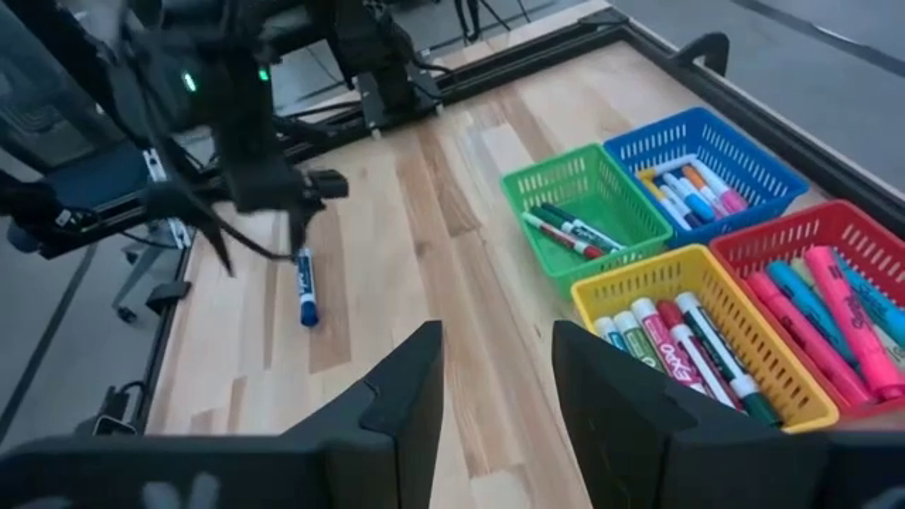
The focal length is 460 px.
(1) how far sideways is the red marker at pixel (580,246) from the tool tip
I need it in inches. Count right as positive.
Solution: 4.5
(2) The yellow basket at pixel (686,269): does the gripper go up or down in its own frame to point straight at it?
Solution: down
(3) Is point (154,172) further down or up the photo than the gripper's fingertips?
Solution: up
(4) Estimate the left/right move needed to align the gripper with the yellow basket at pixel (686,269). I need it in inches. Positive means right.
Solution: 7.0
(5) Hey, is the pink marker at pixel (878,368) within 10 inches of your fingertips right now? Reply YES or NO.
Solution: NO
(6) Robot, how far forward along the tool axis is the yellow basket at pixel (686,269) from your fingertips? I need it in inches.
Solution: 9.9
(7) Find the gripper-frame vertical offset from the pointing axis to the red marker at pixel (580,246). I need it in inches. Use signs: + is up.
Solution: -3.7
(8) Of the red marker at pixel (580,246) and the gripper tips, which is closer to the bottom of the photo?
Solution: the gripper tips
